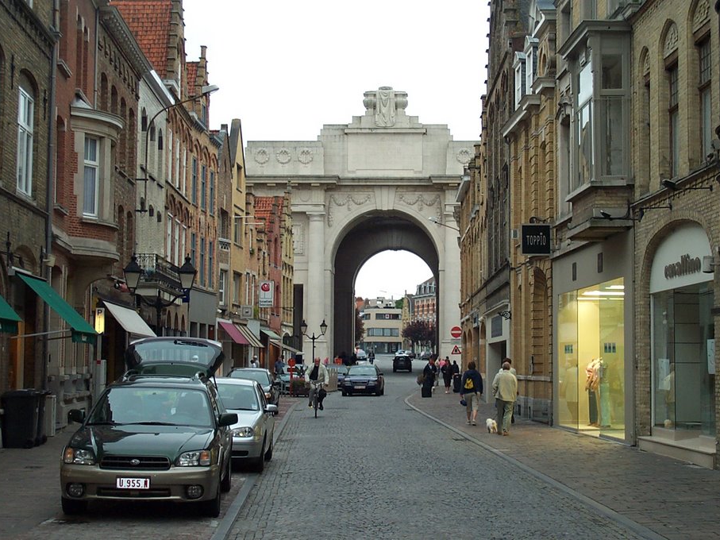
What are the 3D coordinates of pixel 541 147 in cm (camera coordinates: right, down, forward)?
(489, -330, 3045)

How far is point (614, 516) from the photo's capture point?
1233 cm

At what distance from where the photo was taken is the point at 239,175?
6013 cm

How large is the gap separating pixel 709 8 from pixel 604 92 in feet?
14.5

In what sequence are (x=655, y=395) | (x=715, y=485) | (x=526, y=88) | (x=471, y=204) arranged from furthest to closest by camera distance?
(x=471, y=204) > (x=526, y=88) > (x=655, y=395) > (x=715, y=485)

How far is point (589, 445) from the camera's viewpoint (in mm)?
22312

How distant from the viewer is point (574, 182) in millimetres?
23688

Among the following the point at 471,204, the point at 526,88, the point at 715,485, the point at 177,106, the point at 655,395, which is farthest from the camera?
the point at 471,204

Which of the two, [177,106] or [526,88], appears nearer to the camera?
[526,88]

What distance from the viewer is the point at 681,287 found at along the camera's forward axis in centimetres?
1902

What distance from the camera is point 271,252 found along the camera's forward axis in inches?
2836

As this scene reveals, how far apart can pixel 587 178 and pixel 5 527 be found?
1401 cm

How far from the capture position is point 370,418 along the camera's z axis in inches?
1295

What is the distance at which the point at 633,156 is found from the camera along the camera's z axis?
2113cm

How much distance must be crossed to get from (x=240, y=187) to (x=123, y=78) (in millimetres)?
28022

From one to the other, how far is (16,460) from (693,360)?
1118cm

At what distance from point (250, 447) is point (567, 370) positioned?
1234cm

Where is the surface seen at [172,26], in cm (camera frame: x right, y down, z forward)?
(-681, -884, 4129)

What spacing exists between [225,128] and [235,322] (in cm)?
1033

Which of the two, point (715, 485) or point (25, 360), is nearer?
point (715, 485)

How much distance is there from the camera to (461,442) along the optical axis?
23.6m

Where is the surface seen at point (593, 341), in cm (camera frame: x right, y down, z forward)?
(516, 157, 2501)
